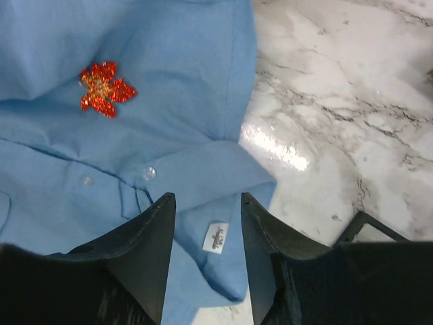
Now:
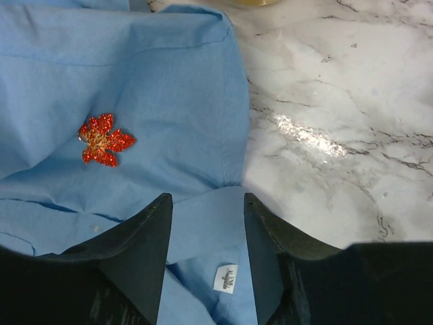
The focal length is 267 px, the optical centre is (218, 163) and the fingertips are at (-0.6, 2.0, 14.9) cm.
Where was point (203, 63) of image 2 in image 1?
[214, 21]
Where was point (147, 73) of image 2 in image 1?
[157, 24]
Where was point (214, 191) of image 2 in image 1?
[213, 143]
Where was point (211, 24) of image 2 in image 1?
out of view
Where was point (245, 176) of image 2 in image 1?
[242, 135]
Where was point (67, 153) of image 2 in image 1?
[65, 97]
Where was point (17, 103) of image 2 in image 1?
[23, 28]
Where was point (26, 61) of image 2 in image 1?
out of view
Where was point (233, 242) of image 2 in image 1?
[226, 197]
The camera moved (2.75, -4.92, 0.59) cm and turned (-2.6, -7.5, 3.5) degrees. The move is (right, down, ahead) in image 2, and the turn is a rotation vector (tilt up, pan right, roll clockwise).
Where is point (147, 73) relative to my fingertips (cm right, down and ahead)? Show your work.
In image 1: (157, 24)
Lens distortion: small
With the camera's turn undone = (157, 24) rotated by (2.6, 7.5, -3.5) degrees = (183, 15)
Parallax in y = 15 - 73 = -58 px
Pixels from centre = 15 - 163 = -148 px
Depth = (focal length * move down - pixels from centre * move ahead) / parallax = (267 * (-4.92) - (-148) * 0.59) / (-58) = (-1313.64 - (-87.32)) / (-58) = -1226.32 / (-58) = 21.1 cm
Right of the camera ≈ -5.7 cm
Down from the camera ≈ -7.2 cm
Offset = (right, down, depth) - fingertips = (-5.7, -7.2, 21.1) - (-0.6, 2.0, 14.9) = (-5.1, -9.2, 6.2) cm
Between the fingers? no
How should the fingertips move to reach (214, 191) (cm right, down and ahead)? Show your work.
In image 1: (213, 143)
Lens distortion: small
With the camera's turn undone = (213, 143) rotated by (2.6, 7.5, -3.5) degrees = (247, 130)
Parallax in y = 130 - 191 = -61 px
Pixels from centre = 130 - 163 = -33 px
Depth = (focal length * move down - pixels from centre * move ahead) / parallax = (267 * (-4.92) - (-33) * 0.59) / (-61) = (-1313.64 - (-19.47)) / (-61) = -1294.17 / (-61) = 21.2 cm
Right of the camera = (x - centre x) * depth / focal length = (214 - 218) * 21.2 / 267 = -0.3 cm
Down from the camera = (y - centre y) * depth / focal length = (191 - 163) * 21.2 / 267 = 2.2 cm
Offset = (right, down, depth) - fingertips = (-0.3, 2.2, 21.2) - (-0.6, 2.0, 14.9) = (0.3, 0.2, 6.3) cm
Between the fingers? no
